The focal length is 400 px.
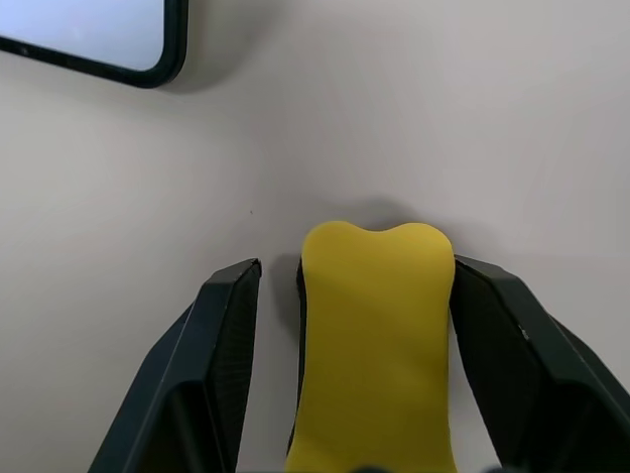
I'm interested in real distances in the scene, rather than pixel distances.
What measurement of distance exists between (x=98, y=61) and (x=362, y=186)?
0.079 metres

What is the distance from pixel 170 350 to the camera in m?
0.065

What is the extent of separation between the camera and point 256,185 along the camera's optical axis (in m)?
0.114

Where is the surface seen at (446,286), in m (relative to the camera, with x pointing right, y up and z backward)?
(0.030, -0.011, -0.090)

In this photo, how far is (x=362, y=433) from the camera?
8.6 cm

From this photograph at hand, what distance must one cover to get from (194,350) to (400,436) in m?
0.050

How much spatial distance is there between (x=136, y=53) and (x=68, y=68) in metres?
0.021

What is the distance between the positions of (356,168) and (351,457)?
72 millimetres

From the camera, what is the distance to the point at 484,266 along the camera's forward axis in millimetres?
90

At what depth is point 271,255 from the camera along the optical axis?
4.54 inches

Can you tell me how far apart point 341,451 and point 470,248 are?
0.063m

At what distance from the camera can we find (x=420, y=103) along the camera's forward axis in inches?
4.30

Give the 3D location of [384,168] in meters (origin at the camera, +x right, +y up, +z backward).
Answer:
(0.020, 0.019, -0.112)

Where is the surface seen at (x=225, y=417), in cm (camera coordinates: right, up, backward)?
(-1.5, -3.1, -6.7)

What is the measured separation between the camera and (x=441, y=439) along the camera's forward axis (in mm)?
86

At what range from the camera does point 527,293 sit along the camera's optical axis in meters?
0.075

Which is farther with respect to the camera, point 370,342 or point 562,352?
point 370,342

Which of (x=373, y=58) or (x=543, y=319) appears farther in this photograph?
(x=373, y=58)

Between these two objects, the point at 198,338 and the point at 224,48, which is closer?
the point at 198,338

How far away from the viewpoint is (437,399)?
3.42 inches

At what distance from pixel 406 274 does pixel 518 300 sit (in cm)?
2.4
